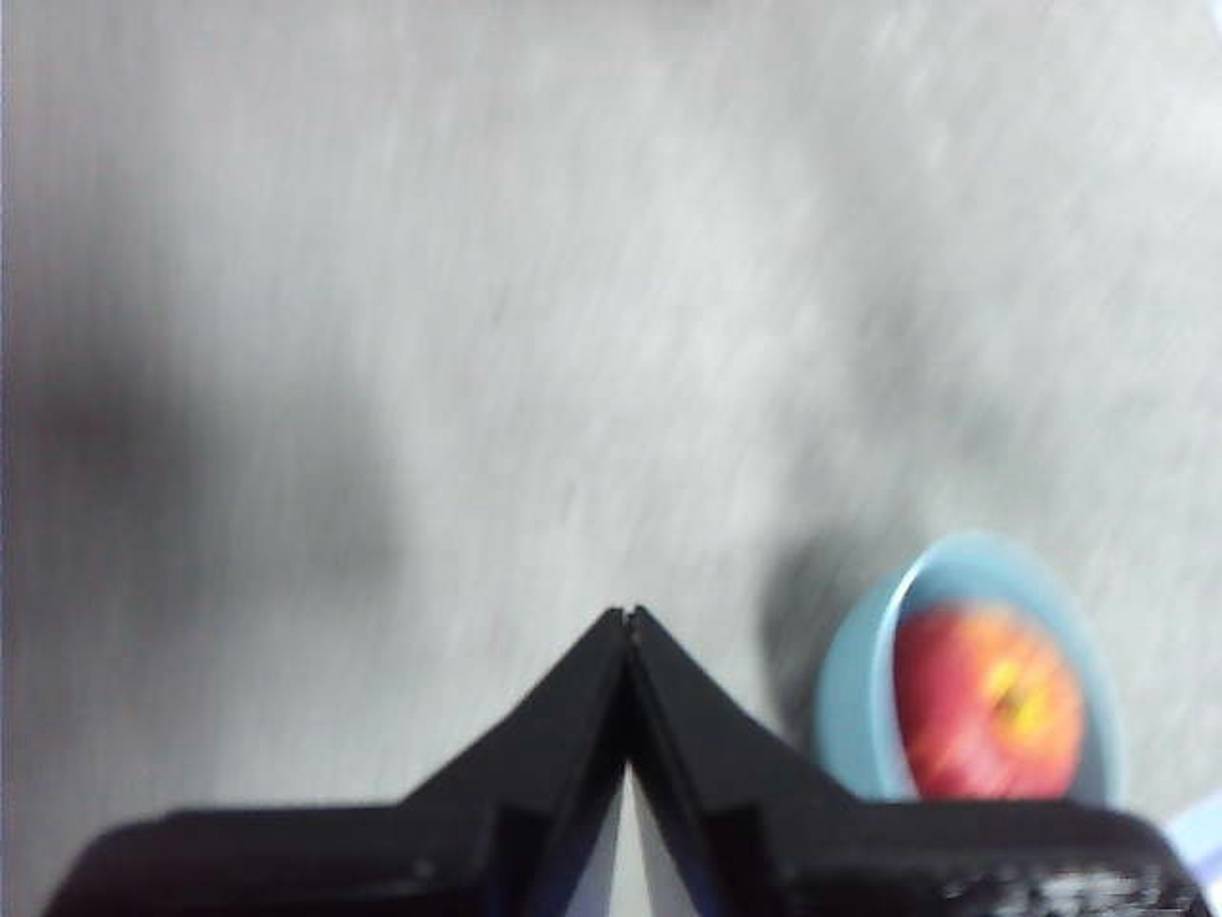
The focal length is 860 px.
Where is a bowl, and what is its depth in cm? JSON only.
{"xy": [969, 564], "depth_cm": 32.2}
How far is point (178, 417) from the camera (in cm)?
24.4
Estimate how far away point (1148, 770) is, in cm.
42.2
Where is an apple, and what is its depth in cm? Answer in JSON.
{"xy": [990, 705], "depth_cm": 28.4}
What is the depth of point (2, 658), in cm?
20.7
